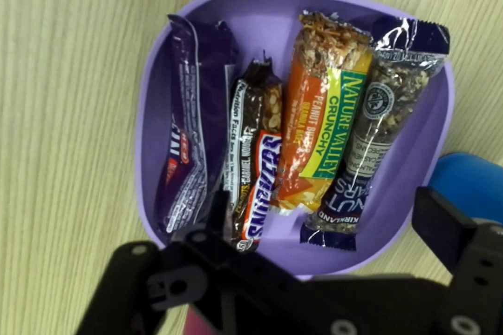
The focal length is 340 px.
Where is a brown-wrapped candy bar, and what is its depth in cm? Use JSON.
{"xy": [254, 134], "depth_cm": 20.3}
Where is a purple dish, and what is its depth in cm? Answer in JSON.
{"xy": [262, 21], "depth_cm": 20.1}
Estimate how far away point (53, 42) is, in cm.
19.4
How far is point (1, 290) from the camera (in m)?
0.263
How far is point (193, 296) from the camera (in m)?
0.117
